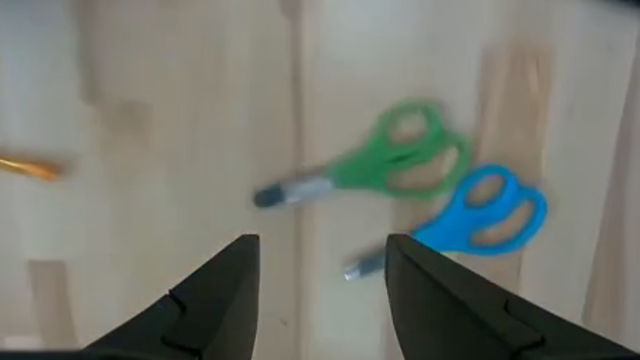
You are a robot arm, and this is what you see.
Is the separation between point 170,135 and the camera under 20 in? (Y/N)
Y
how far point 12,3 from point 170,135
About 4.1 in
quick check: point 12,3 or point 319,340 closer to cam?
Point 12,3
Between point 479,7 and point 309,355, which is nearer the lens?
Point 479,7
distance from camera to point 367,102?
About 10.2 in
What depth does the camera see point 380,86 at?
About 10.1 in
